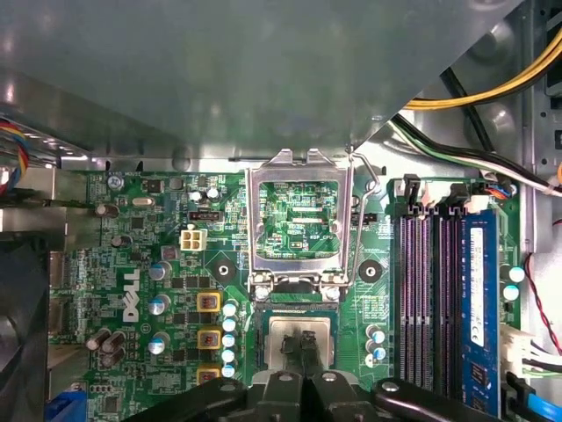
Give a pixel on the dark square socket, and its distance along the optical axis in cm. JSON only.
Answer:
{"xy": [259, 347], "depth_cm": 17.3}

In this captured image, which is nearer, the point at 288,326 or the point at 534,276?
the point at 288,326

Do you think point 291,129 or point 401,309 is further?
point 401,309

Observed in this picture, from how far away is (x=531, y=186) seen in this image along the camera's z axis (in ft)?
0.57

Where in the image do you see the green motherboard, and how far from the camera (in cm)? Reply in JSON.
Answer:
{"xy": [141, 265], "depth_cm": 17.6}

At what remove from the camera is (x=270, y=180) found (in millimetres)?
157

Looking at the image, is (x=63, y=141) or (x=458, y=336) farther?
(x=458, y=336)

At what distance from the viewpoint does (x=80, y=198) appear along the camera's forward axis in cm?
17.1

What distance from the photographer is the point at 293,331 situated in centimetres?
17.3

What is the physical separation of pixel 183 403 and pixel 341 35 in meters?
0.09

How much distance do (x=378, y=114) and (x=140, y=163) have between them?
129 millimetres

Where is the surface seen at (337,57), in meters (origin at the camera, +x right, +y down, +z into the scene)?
(0.012, -0.034, 0.074)

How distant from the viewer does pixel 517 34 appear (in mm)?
198

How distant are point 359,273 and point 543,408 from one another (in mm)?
100

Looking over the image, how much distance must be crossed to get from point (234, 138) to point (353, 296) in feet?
0.33

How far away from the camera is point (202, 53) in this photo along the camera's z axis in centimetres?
7.3

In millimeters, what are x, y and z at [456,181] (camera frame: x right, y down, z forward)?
(93, -18, 183)

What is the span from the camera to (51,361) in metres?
0.15

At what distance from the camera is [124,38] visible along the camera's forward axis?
0.07 meters
